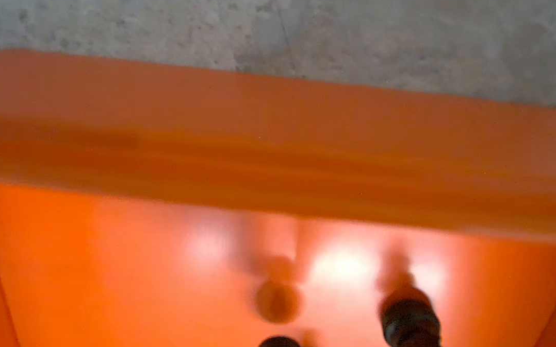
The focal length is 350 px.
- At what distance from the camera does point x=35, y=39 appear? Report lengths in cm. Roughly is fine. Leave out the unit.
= 9
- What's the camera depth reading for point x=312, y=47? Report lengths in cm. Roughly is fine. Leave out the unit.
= 9
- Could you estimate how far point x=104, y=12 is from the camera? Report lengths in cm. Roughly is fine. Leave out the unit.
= 9
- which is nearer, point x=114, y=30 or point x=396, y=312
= point x=114, y=30
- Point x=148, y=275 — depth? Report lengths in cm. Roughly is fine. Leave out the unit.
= 11
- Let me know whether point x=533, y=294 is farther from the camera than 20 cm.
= No.
